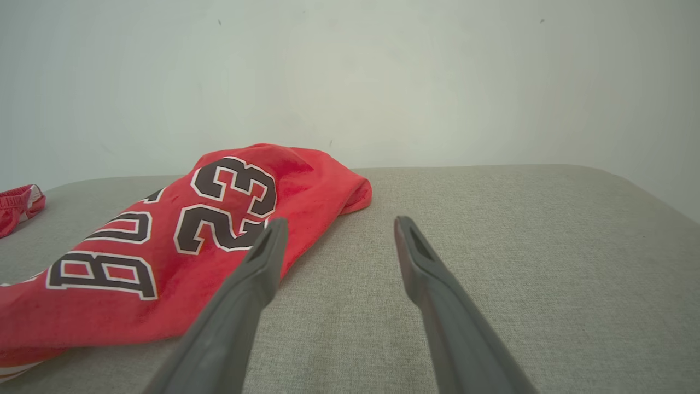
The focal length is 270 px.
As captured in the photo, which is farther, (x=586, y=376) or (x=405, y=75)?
(x=405, y=75)

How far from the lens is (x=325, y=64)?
509 millimetres

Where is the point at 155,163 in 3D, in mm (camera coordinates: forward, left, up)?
(657, 497, 137)

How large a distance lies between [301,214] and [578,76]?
1.855ft

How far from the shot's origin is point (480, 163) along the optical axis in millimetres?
566

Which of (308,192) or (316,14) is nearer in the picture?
(308,192)

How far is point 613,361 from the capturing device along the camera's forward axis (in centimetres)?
15.7

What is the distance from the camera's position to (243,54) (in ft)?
1.688

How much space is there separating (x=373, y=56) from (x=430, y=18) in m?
0.113

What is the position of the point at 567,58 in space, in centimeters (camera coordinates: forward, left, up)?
(45.3, -37.9, 28.2)

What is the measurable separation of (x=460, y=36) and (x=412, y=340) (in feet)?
1.682

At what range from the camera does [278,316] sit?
0.657 ft

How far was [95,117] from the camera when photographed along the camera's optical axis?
613 mm

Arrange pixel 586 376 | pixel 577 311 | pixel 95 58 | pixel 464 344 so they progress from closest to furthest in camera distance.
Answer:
pixel 464 344, pixel 586 376, pixel 577 311, pixel 95 58

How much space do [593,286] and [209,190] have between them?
0.317 metres

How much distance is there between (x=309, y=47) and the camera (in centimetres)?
49.7

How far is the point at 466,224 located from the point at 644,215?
0.208 metres

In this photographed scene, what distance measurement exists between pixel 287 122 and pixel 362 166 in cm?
18.7

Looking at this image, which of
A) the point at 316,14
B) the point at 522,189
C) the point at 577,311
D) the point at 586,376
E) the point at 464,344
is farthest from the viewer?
the point at 316,14

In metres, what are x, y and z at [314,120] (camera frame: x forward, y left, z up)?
(0.564, 0.082, 0.207)

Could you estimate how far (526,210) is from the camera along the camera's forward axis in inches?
11.61

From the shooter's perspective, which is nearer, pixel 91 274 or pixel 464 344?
pixel 464 344

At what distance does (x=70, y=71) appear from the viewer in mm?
564
